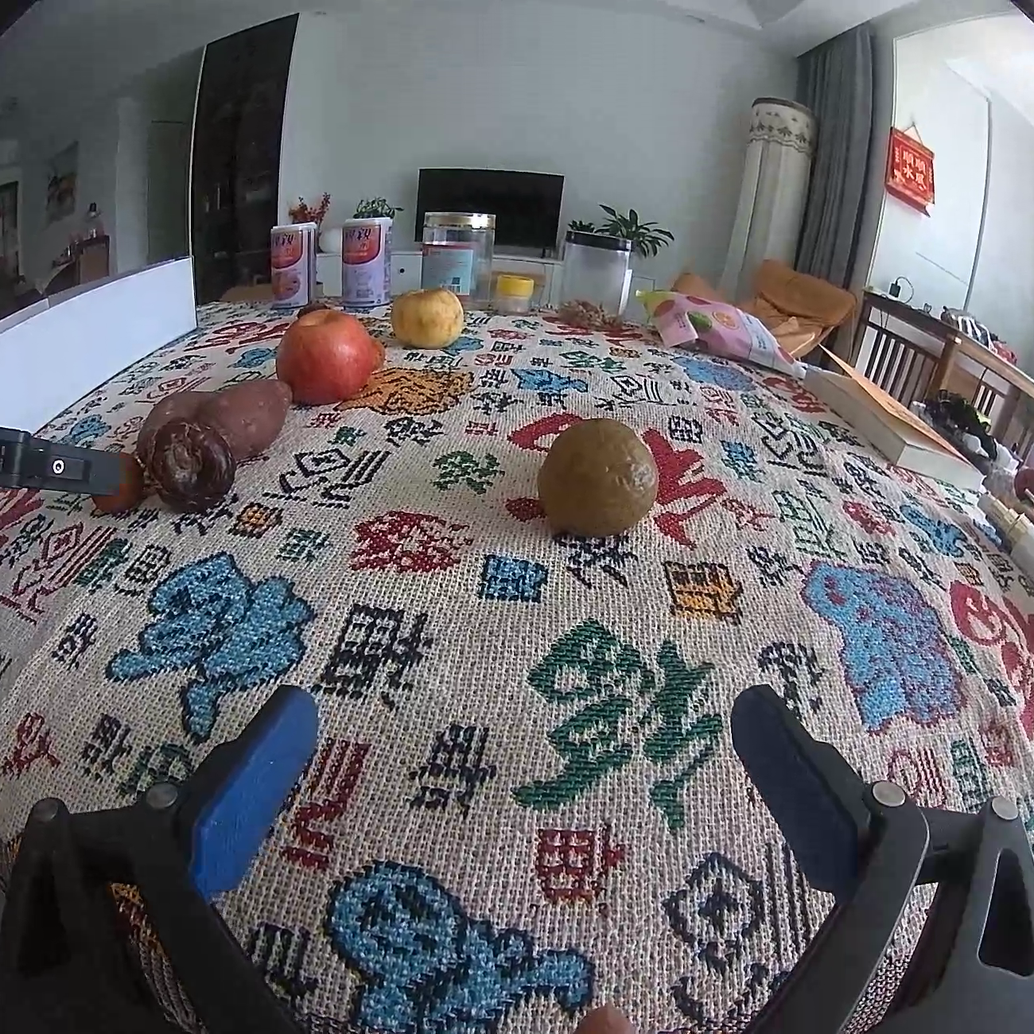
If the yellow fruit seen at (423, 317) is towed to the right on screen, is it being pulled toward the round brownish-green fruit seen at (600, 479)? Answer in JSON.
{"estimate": "yes"}
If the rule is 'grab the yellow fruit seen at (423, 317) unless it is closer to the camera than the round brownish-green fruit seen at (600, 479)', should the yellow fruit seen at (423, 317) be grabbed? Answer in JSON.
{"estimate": "yes"}
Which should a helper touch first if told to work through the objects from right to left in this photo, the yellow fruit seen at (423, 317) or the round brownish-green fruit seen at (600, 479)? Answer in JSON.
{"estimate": "the round brownish-green fruit"}
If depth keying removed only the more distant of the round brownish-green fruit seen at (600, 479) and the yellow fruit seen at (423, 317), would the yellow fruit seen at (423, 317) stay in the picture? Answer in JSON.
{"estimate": "no"}
